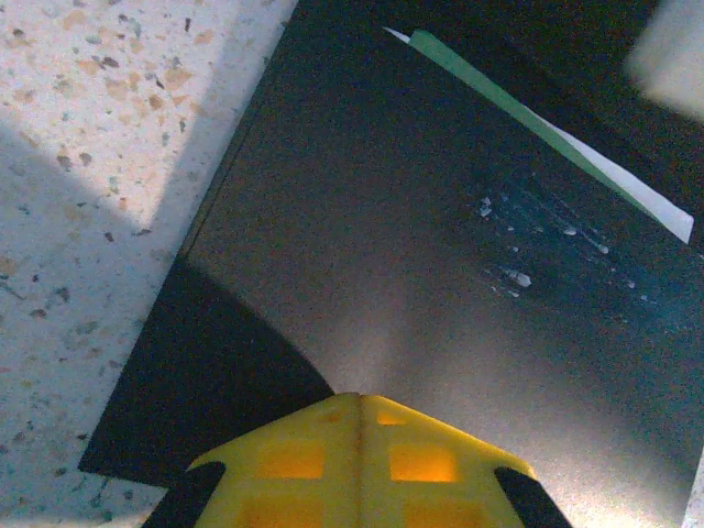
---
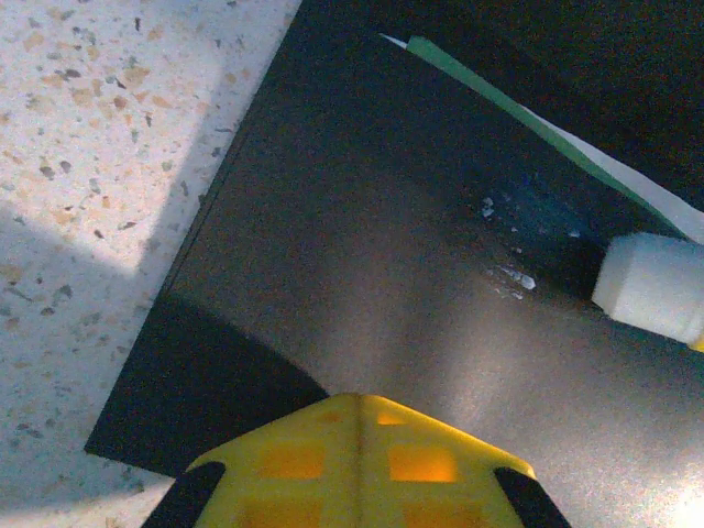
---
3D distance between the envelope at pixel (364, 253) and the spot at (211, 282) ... 34 millimeters
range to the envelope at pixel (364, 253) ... 98 millimeters
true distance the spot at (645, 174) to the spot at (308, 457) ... 121 millimeters
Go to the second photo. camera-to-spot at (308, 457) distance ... 72 millimeters
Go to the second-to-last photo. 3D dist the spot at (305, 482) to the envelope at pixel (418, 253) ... 58 millimeters
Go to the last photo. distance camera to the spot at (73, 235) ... 81 millimeters
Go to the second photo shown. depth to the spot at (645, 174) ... 124 millimeters
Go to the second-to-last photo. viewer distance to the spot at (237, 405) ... 85 millimeters
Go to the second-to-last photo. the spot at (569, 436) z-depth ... 122 millimeters
